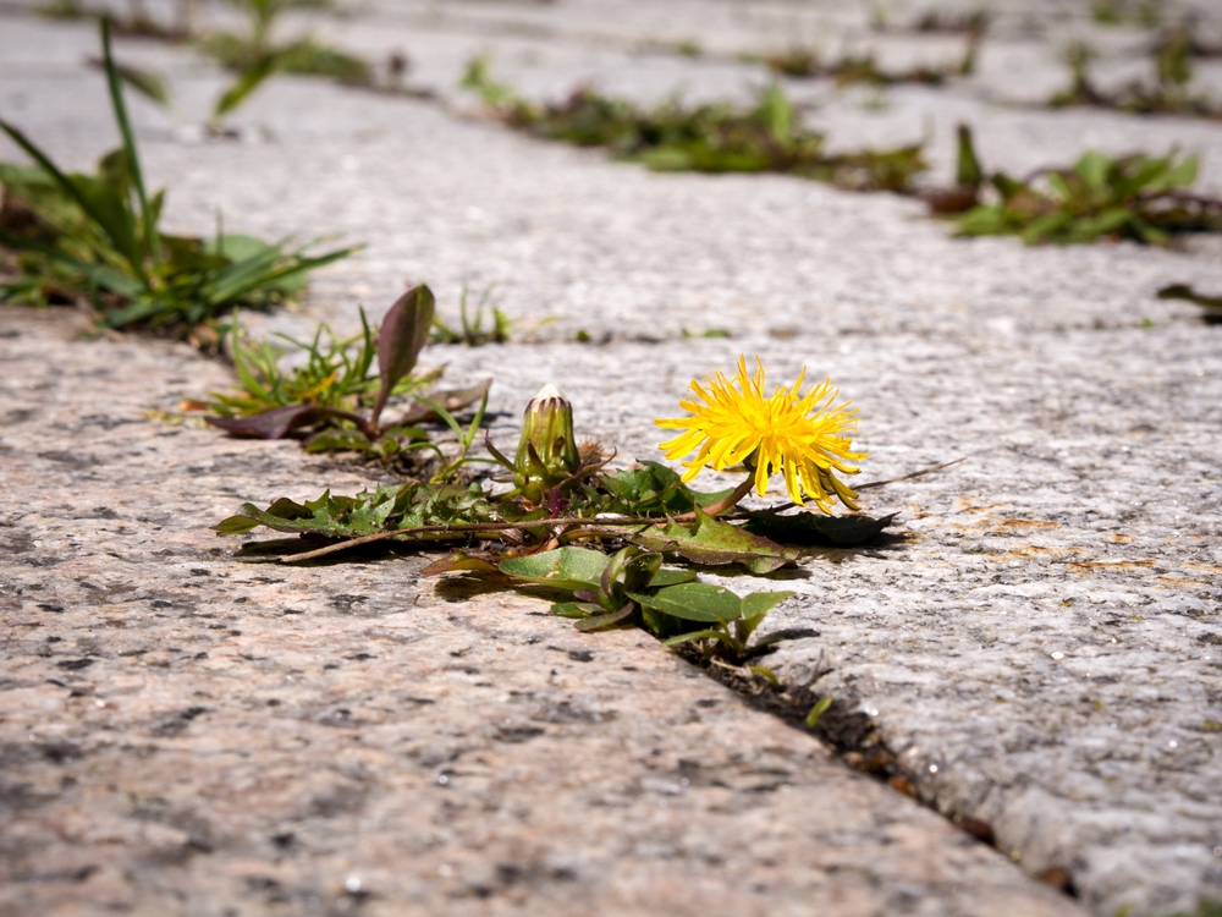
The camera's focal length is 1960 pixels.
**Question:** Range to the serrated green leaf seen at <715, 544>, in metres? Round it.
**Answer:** The serrated green leaf seen at <715, 544> has a depth from the camera of 0.34 m.

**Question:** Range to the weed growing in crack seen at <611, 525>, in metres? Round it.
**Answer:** The weed growing in crack seen at <611, 525> has a depth from the camera of 0.35 m.

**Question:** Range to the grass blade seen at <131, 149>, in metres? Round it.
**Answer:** The grass blade seen at <131, 149> has a depth from the camera of 0.49 m.

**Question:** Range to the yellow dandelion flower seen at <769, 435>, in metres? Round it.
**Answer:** The yellow dandelion flower seen at <769, 435> has a depth from the camera of 0.34 m.

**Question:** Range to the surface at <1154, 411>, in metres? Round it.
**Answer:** The surface at <1154, 411> has a depth from the camera of 0.43 m.

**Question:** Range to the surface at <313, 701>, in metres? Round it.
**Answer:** The surface at <313, 701> has a depth from the camera of 0.30 m.

